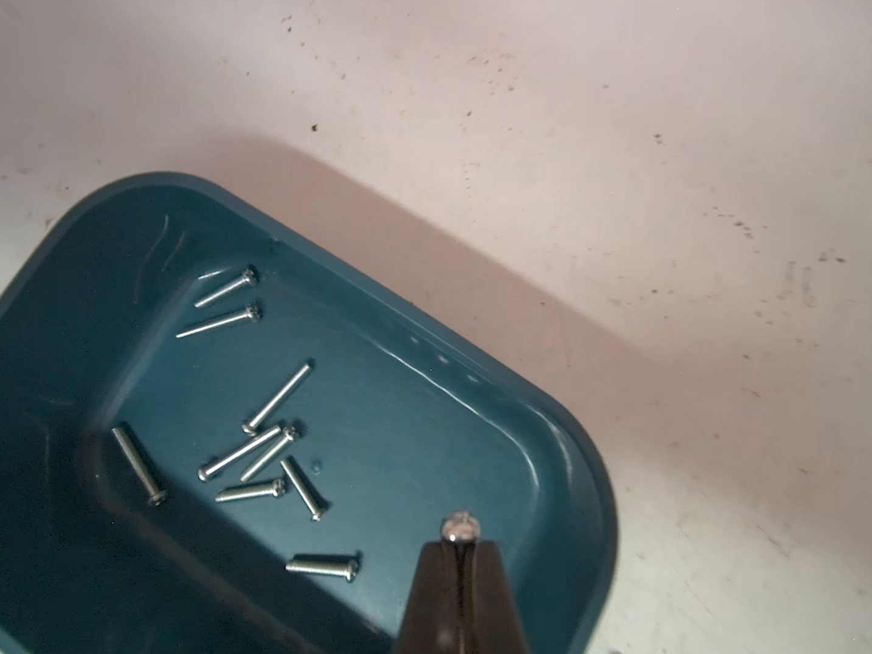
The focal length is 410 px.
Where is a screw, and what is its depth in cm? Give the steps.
Position in the image: (156, 492)
Edges: (112, 429), (161, 502)
Apparent size = sqrt((161 - 112)**2 + (502 - 429)**2) = 88 px
Physical size ~ 4.4 cm
Distance = focal length * physical size / apparent size = 410 * 4.4 / 88 = 20.5 cm
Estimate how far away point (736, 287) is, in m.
0.23
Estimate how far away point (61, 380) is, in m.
0.20
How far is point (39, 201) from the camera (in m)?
0.23
